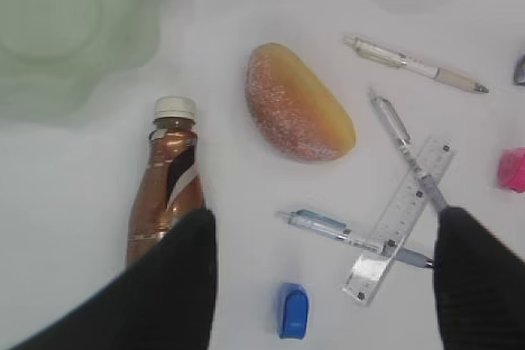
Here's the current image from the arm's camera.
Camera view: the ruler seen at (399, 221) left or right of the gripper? right
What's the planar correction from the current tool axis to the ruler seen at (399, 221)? right by 0.067 metres; down by 0.195 metres
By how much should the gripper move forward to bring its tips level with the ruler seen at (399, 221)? 0.309 metres
